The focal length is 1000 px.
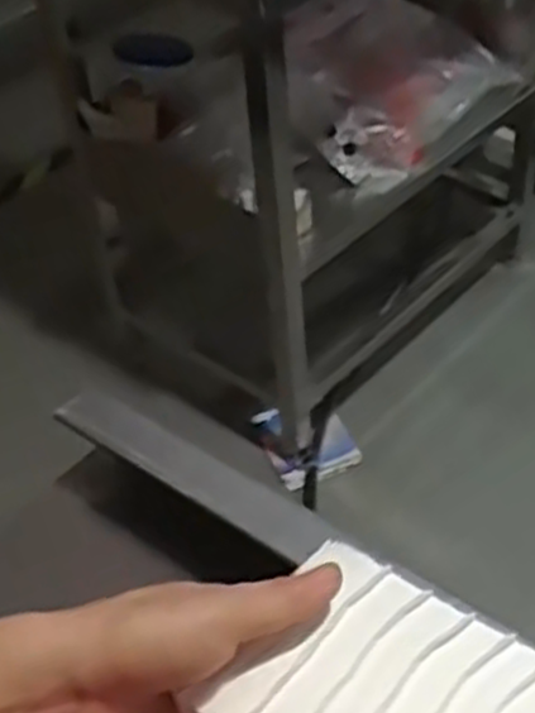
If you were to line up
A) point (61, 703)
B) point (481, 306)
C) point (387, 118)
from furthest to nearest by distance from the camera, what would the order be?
point (481, 306) → point (387, 118) → point (61, 703)

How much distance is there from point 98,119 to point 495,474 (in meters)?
0.881

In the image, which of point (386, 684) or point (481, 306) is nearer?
point (386, 684)

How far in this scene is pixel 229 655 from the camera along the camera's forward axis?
1.279 ft

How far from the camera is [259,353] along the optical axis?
1839 mm

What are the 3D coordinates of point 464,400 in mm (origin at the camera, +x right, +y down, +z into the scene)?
(389, 86, 1938)

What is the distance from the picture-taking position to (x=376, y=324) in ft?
6.219

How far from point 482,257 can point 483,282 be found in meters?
0.055

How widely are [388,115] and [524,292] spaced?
600mm

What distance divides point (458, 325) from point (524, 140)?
397 millimetres

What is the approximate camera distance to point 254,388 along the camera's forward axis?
187.1 centimetres

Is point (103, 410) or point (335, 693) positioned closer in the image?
point (335, 693)

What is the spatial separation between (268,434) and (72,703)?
1.456m

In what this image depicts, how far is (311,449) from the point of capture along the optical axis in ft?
5.931

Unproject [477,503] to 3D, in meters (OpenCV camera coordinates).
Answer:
(0.369, 0.259, 1.721)

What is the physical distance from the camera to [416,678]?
397 mm

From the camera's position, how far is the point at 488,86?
1.787 m

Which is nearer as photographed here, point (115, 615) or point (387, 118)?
point (115, 615)

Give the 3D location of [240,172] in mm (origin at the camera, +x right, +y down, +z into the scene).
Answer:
(-41, -298, 1641)

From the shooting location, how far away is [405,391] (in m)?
1.947

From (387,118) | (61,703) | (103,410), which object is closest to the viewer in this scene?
(61,703)

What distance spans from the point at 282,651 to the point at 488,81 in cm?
155.7

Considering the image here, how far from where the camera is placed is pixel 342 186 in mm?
1691
